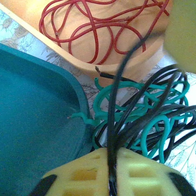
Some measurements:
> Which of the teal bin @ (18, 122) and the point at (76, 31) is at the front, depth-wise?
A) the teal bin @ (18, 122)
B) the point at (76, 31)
A
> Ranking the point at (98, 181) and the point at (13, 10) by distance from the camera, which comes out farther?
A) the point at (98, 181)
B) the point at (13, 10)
B
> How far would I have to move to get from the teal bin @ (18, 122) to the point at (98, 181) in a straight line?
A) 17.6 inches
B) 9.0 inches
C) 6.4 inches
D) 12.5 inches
C
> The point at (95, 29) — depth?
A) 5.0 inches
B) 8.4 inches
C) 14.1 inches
B
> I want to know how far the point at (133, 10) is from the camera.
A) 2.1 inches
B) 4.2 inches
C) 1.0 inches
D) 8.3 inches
D
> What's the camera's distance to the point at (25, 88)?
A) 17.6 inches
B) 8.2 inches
B
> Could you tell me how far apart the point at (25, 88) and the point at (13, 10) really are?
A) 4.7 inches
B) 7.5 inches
A
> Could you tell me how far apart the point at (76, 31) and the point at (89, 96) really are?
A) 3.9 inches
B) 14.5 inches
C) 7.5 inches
A
